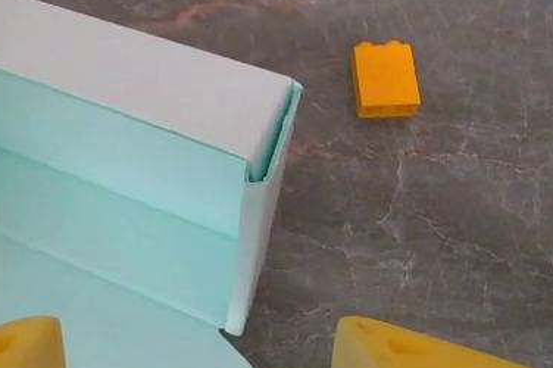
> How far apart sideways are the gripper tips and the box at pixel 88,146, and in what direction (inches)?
2 in to the left.
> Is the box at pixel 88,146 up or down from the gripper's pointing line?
Down.
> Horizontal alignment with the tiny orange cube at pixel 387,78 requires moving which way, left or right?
Right.
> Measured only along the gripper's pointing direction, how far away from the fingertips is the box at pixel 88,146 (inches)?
Approximately 6 in.
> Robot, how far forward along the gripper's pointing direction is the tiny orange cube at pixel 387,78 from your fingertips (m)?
Approximately 0.23 m.
